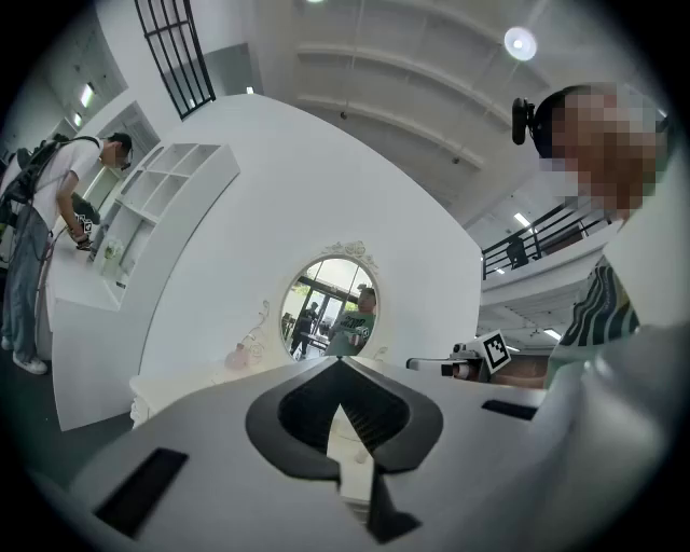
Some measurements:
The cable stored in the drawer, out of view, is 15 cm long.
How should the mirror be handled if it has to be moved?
Gently, holding the frame and not pressing the glass
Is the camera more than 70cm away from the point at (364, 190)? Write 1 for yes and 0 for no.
1
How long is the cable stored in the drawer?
15 cm
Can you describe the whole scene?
A fisheye view shows a bright indoor space with white walls and a high ceiling, with a dark gripper at the bottom of the frame. A round mirror with an ornate frame stands against the wall in the middle. One person bends over by a white shelf unit on the left, and another person is close by on the right.
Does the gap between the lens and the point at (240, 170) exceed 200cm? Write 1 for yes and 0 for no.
0
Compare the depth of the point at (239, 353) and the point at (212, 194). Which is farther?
Of the point at (239, 353) and the point at (212, 194), the more remote from the camera is the point at (212, 194).
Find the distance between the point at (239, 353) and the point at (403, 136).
The distance from the point at (239, 353) to the point at (403, 136) is 516.4cm.
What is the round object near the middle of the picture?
A mirror with an ornate frame
